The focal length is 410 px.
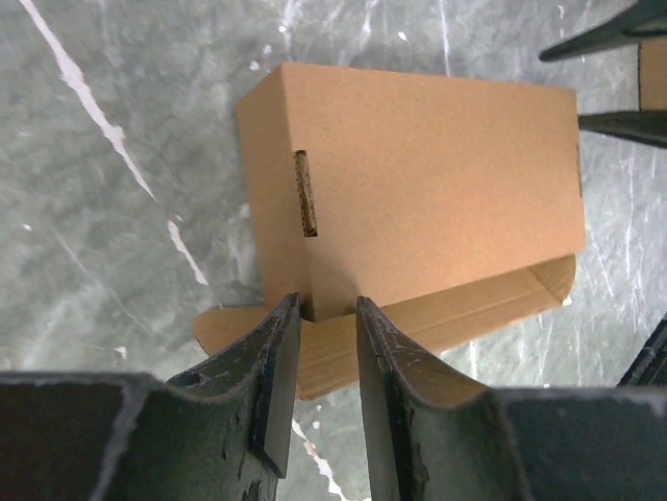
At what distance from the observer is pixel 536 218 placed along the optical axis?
209 mm

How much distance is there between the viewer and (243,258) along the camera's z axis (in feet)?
0.609

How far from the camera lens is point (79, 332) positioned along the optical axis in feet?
0.504

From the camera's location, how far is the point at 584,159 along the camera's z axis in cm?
32.8

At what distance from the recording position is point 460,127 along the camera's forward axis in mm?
180

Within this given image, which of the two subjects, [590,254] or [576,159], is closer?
[576,159]

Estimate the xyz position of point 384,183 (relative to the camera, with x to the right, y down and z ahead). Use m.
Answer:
(0.020, -0.028, 0.161)

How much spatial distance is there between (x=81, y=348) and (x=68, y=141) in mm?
78

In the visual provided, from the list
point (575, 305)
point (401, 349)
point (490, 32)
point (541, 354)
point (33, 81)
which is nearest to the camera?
point (401, 349)

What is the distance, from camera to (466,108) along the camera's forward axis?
0.595ft

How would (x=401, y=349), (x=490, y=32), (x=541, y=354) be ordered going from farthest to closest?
(x=541, y=354) > (x=490, y=32) > (x=401, y=349)

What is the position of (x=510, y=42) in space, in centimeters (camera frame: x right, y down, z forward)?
(12.1, -14.3, 27.4)

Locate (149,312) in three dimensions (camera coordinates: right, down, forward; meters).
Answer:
(-0.075, 0.024, 0.166)

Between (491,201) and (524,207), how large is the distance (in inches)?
0.99

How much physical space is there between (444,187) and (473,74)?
4.87 inches

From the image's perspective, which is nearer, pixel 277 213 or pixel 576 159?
pixel 277 213

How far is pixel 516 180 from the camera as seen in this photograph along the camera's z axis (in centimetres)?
20.1

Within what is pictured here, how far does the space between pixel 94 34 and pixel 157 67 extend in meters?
0.023

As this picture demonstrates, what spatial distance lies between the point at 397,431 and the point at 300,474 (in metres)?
0.157

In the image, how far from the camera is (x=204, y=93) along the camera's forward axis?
17.3 centimetres

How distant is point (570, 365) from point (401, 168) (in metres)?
0.266

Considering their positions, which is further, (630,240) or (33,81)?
(630,240)

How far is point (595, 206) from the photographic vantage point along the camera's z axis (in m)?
0.340
